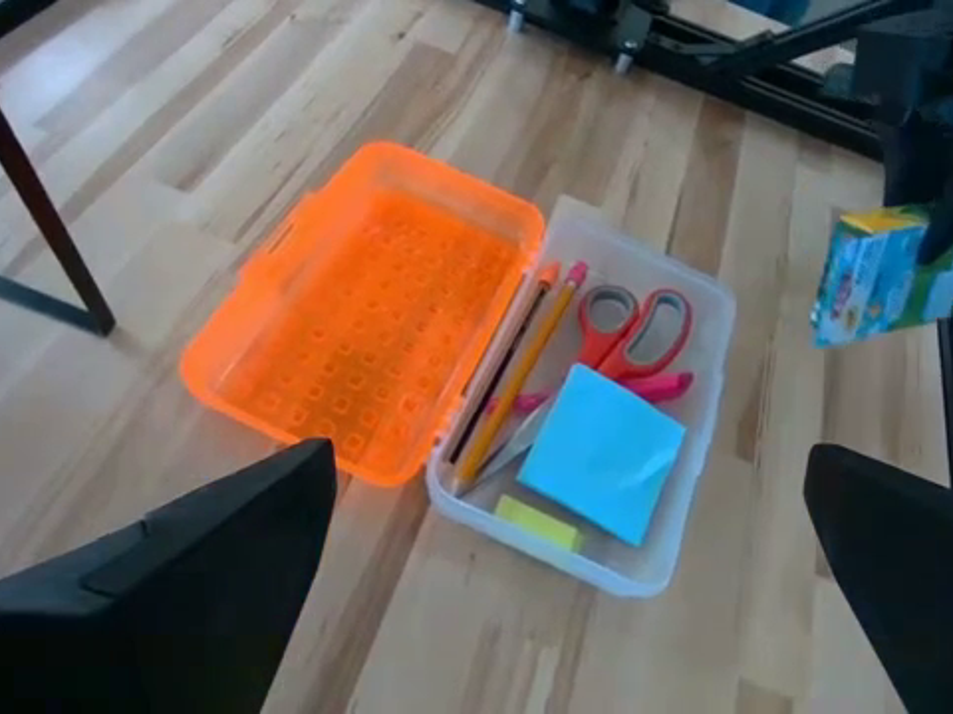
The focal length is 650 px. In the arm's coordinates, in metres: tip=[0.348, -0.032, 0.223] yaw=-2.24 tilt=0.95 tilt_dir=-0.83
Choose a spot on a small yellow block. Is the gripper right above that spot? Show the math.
Small yellow block: pixel (537, 520)
Going straight down, the gripper lands at: (441, 677)
Offset right in the image ≈ 0.044 m
Offset up in the image ≈ 0.076 m
Image right, in the arm's axes = (cos(yaw), sin(yaw)) = (cos(-2.24), sin(-2.24)) = (-0.620, -0.784)
Image up, in the arm's axes = (-sin(yaw), cos(yaw)) = (0.784, -0.620)
Move = offset right · image right + offset up · image up = 0.044 · (-0.620, -0.784) + 0.076 · (0.784, -0.620) = (0.032, -0.082) m
Goal = tip + move = (0.348, -0.032) + (0.032, -0.082) = (0.380, -0.114) m
Length of the move = √(0.032² + (-0.082)²) = 0.088 m
Lined up (within 0.02 m)? 0.088 ≥ 0.02, so no
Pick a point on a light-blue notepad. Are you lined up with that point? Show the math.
Light-blue notepad: pixel (620, 447)
Going straight down, the gripper lands at: (441, 677)
Offset right in the image ≈ 0.090 m
Offset up in the image ≈ 0.117 m
Image right, in the arm's axes = (cos(yaw), sin(yaw)) = (cos(-2.24), sin(-2.24)) = (-0.620, -0.784)
Image up, in the arm's axes = (-sin(yaw), cos(yaw)) = (0.784, -0.620)
Move = offset right · image right + offset up · image up = 0.090 · (-0.620, -0.784) + 0.117 · (0.784, -0.620) = (0.036, -0.143) m
Goal = tip + move = (0.348, -0.032) + (0.036, -0.143) = (0.384, -0.175) m
Length of the move = √(0.036² + (-0.143)²) = 0.147 m
Lined up (within 0.02 m)? 0.147 ≥ 0.02, so no
